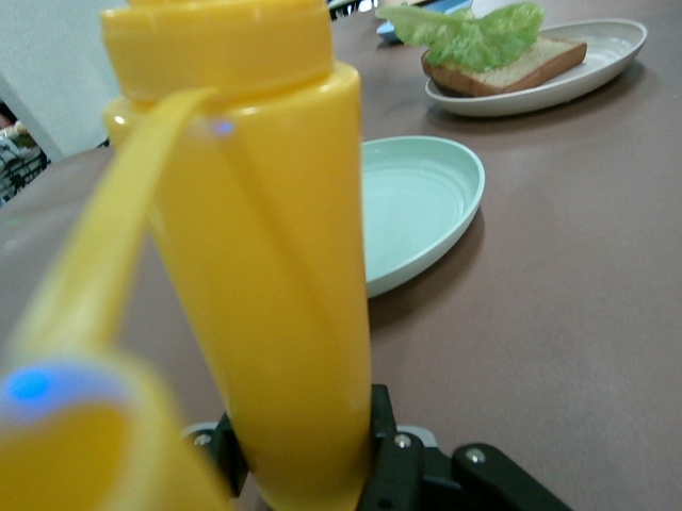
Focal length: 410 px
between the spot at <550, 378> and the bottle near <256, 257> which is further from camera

spot at <550, 378>

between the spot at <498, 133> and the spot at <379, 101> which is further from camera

spot at <379, 101>

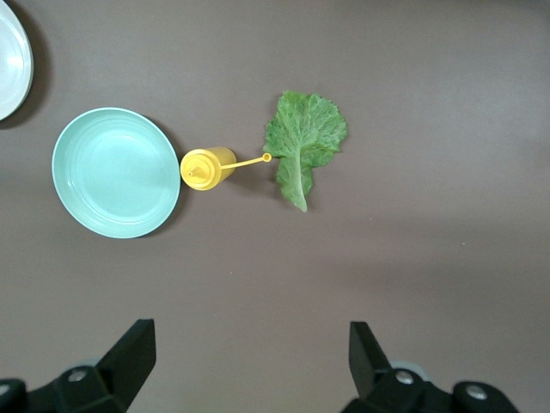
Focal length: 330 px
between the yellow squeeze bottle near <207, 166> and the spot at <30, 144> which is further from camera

spot at <30, 144>

